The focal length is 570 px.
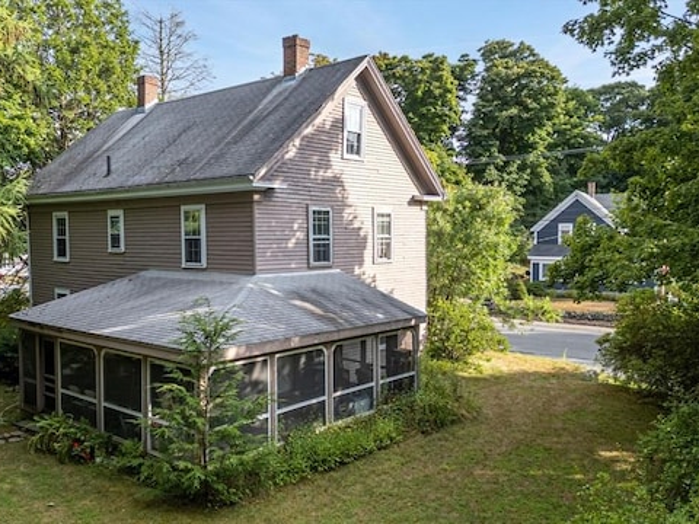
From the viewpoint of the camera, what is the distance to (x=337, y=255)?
1601 centimetres

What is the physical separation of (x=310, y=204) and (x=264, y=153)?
6.31 ft

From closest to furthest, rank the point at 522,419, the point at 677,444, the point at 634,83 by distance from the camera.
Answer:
the point at 677,444 → the point at 522,419 → the point at 634,83

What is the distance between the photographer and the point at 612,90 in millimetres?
63590

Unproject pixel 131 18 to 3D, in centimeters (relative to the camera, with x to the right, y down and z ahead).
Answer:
(-1171, -1312, 3012)

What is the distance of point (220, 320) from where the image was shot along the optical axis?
9.75 metres

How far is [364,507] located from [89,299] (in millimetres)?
9191

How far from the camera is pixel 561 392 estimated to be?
55.9 ft

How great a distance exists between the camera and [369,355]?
13.7 meters

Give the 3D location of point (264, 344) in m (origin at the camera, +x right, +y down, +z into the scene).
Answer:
(-1.60, 1.54, 10.65)

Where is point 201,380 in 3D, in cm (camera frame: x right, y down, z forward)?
(-252, 202, 964)

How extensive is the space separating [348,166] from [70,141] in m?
19.0

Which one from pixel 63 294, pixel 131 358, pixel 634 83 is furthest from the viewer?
pixel 634 83

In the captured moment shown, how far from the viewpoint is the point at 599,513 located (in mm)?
6097

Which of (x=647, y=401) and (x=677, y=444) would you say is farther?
(x=647, y=401)

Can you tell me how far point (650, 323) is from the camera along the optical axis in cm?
1634

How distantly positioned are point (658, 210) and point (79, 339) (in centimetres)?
1220

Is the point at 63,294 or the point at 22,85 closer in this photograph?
the point at 22,85

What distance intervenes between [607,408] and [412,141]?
915cm

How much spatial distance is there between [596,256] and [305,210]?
22.9 ft

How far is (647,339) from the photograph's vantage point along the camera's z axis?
16439mm

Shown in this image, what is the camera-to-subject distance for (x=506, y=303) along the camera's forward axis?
21641 mm
